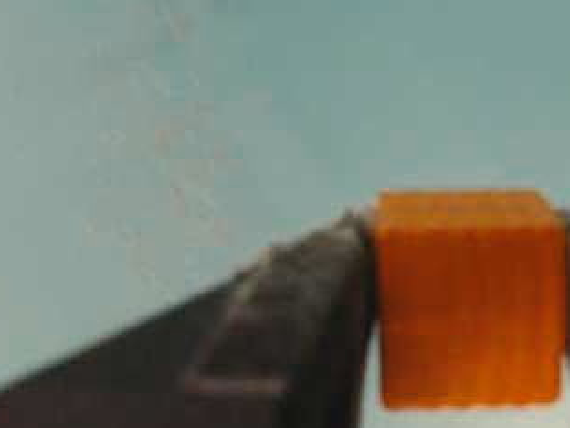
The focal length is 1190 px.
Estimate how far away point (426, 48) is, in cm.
35.3
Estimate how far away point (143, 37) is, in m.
0.34
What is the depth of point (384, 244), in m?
0.14
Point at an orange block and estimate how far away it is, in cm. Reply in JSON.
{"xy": [470, 297], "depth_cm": 14.0}
